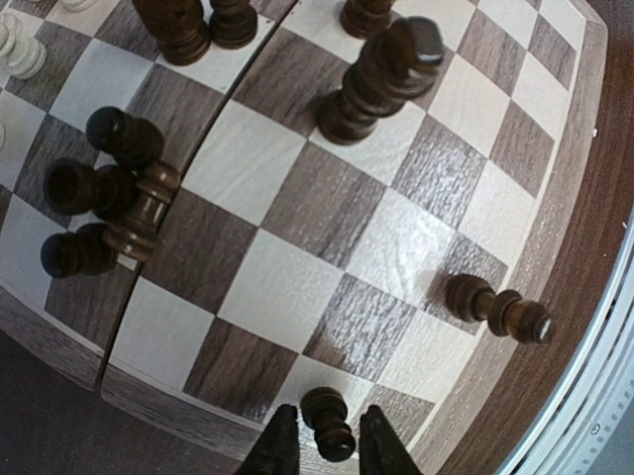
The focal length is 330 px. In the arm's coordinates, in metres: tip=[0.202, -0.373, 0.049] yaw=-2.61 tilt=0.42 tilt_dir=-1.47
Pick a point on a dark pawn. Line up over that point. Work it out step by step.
Dark pawn: pixel (324, 410)
Where the gripper would land: (329, 419)
Error right in the image ~ -0.001 m
Error up in the image ~ 0.002 m
Image right, in the arm's axes = (cos(yaw), sin(yaw)) = (cos(-2.61), sin(-2.61)) = (-0.862, -0.507)
Image up, in the arm's axes = (-sin(yaw), cos(yaw)) = (0.507, -0.862)
Move = error right * image right + error up * image up = -0.001 * (-0.862, -0.507) + 0.002 * (0.507, -0.862) = (0.002, -0.001) m
Target = tip + move = (0.202, -0.373) + (0.002, -0.001) = (0.204, -0.374) m
Length of the move = sqrt(0.002**2 + (-0.001)**2) = 0.002 m
Already lined up (within 0.02 m)? 0.002 < 0.02, so yes
